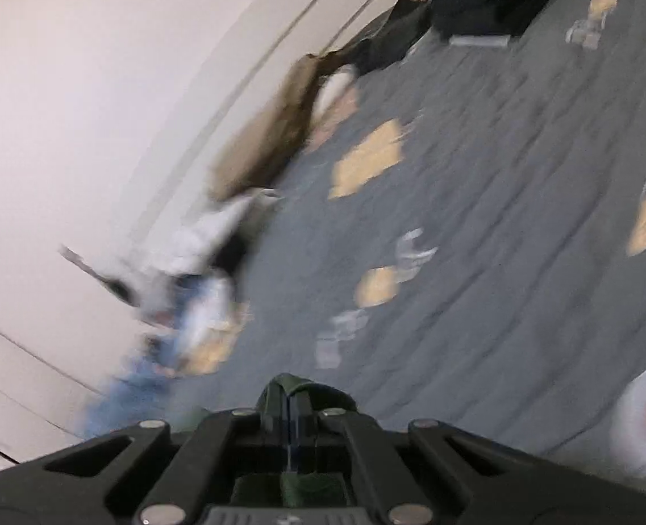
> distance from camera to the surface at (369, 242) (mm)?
632 millimeters
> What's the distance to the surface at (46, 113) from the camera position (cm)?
154.5 centimeters
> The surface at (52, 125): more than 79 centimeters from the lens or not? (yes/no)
Yes
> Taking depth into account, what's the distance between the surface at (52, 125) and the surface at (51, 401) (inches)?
62.7 inches
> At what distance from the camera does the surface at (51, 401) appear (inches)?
79.5 inches
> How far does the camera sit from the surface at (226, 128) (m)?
1.637 meters
